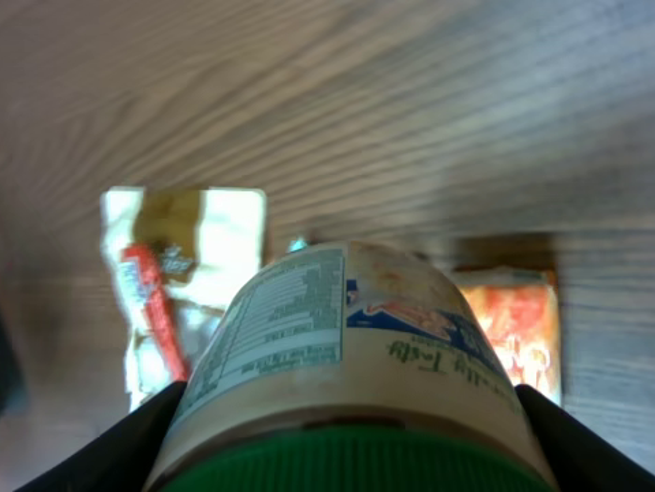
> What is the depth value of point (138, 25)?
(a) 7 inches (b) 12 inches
b
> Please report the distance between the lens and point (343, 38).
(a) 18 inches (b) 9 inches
b
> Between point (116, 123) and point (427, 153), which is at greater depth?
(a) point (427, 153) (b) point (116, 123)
b
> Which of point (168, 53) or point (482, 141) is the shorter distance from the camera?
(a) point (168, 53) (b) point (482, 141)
b
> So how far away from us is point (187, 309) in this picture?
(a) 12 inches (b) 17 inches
a
